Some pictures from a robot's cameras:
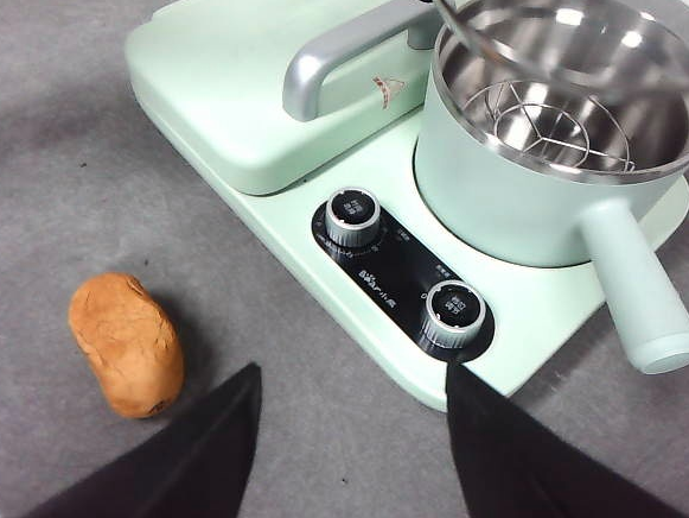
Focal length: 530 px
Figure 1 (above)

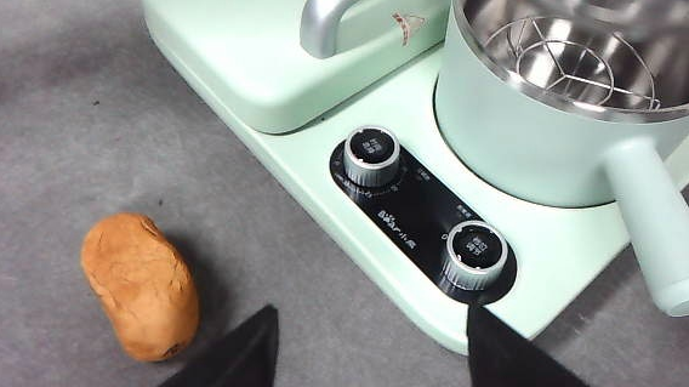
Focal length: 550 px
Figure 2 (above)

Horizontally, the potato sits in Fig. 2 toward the left.
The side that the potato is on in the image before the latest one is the left.
